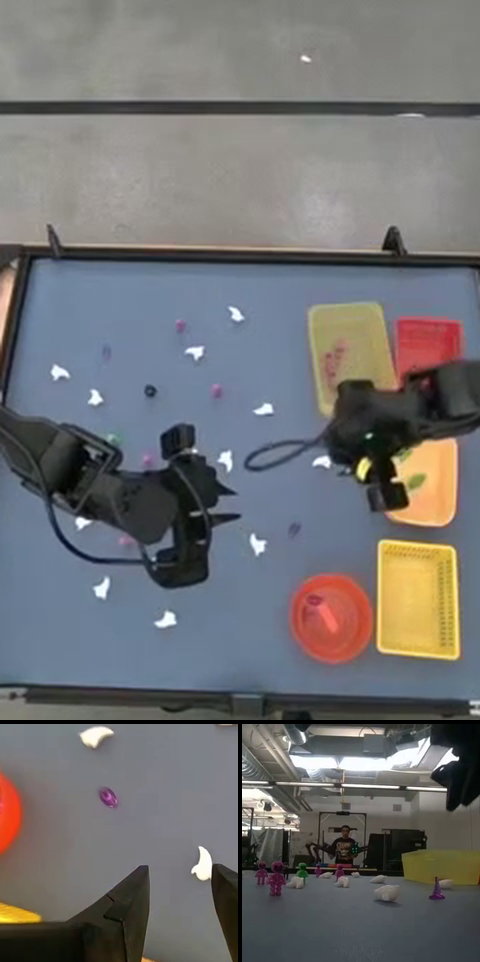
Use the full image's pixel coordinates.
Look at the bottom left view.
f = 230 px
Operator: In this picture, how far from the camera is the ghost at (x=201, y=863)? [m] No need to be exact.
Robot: 0.21 meters
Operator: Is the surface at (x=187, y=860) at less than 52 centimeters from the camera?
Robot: yep
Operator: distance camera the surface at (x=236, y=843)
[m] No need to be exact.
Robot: 0.21 meters
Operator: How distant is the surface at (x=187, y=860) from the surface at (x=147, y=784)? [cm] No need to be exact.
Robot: 9 centimeters
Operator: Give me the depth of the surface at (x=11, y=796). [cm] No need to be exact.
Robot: 23 centimeters
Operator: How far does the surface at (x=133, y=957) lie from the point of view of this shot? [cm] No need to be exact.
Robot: 7 centimeters
